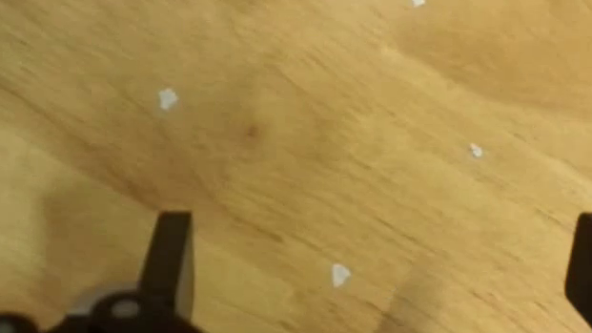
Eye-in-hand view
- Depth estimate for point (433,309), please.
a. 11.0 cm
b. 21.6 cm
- b
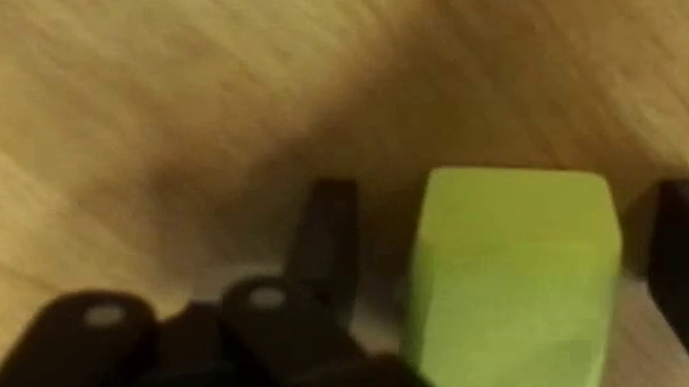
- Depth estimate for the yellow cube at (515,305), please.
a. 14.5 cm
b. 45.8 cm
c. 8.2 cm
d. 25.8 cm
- a
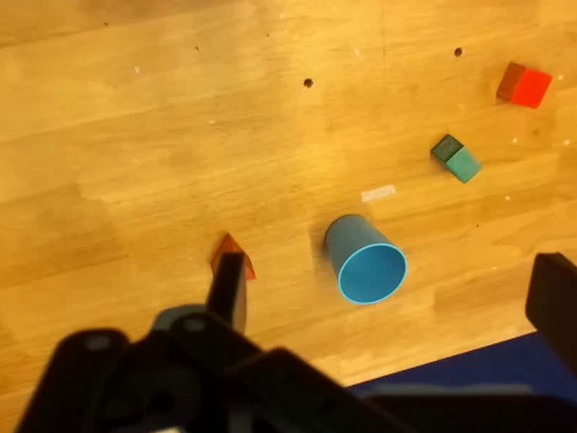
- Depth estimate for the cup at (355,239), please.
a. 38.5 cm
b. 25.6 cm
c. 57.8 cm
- c
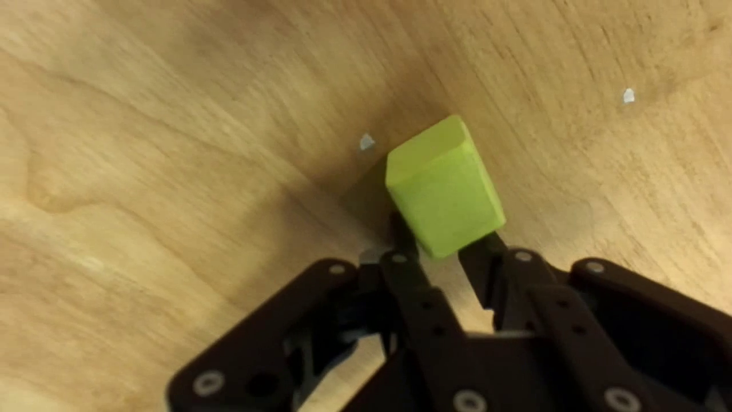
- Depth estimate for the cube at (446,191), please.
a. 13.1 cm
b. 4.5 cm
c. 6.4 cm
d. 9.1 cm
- a
